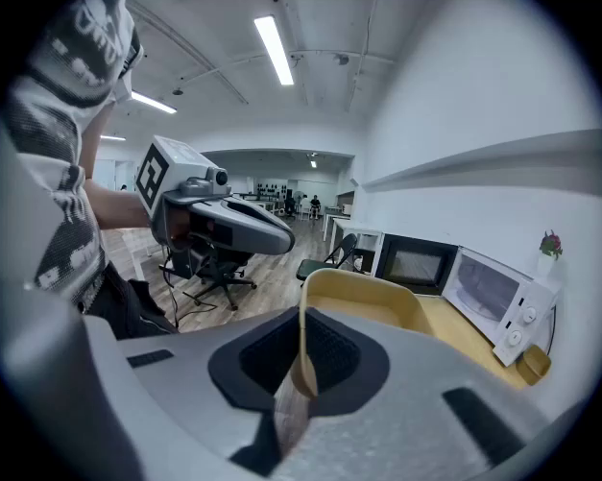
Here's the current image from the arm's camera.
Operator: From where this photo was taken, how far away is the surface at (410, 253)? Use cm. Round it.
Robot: 50
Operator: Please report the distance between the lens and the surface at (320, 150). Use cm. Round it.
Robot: 297
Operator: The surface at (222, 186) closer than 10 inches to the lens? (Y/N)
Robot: Y
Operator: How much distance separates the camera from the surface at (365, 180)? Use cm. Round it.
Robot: 272
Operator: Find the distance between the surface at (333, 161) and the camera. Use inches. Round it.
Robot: 185
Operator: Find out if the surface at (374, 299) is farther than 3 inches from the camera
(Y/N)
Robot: Y
